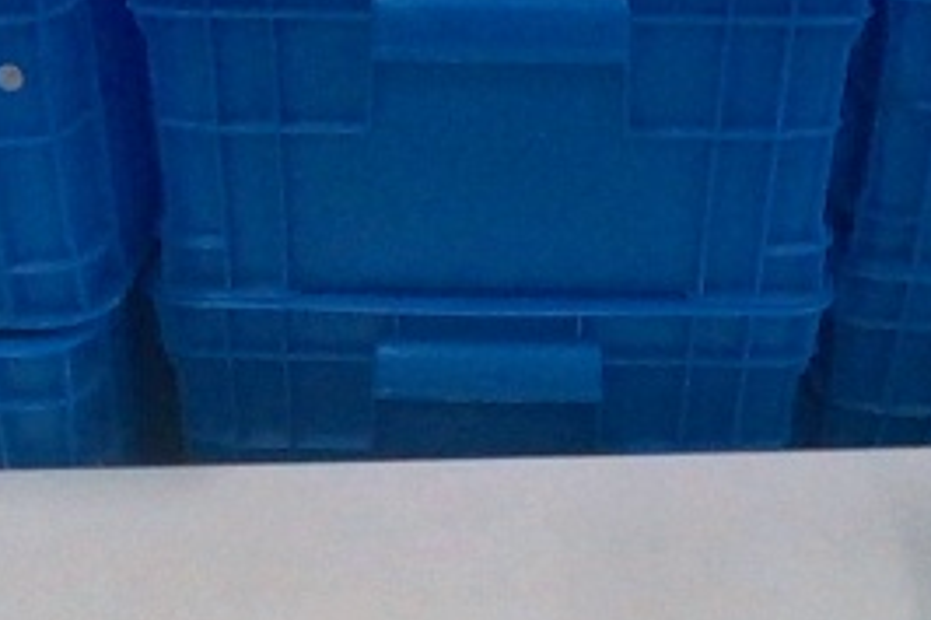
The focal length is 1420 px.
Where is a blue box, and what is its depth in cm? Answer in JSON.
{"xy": [327, 376], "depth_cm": 65.8}
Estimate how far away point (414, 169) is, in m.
0.610
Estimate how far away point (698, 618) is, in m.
0.522
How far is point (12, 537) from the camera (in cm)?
56.8
